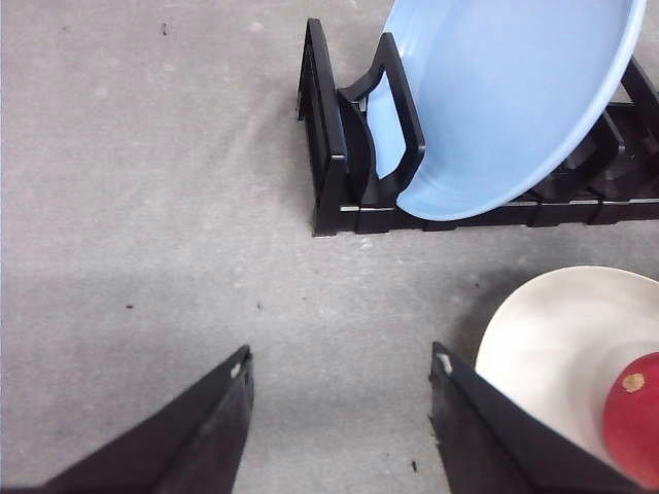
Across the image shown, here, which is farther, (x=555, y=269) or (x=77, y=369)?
(x=555, y=269)

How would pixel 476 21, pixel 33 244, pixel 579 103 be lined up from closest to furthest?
pixel 579 103, pixel 33 244, pixel 476 21

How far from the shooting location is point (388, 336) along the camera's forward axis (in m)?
0.292

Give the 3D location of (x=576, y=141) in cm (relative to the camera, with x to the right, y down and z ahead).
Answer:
(10.7, -4.8, 21.6)

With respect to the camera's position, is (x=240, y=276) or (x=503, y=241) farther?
(x=503, y=241)

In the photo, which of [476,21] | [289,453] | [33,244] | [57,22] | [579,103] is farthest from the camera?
[57,22]

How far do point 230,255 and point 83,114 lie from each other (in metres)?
0.158

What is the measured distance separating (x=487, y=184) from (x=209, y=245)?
0.577 ft

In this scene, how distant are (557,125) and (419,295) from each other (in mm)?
134

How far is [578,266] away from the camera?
0.344 m

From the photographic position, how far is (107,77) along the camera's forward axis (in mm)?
363

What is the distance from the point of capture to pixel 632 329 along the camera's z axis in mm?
322

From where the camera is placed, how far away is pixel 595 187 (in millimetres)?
342

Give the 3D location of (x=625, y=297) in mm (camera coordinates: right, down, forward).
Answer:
(195, 36, 324)

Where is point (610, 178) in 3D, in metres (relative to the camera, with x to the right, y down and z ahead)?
(0.197, -0.050, 0.347)

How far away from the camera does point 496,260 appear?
0.335m

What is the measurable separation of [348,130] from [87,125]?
18.7cm

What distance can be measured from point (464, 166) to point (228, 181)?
162 mm

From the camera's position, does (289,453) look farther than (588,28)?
Yes

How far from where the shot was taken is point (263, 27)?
1.394 ft

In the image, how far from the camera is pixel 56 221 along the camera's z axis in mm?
294

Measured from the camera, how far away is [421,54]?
1.177ft

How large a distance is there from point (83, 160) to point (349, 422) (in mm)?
246
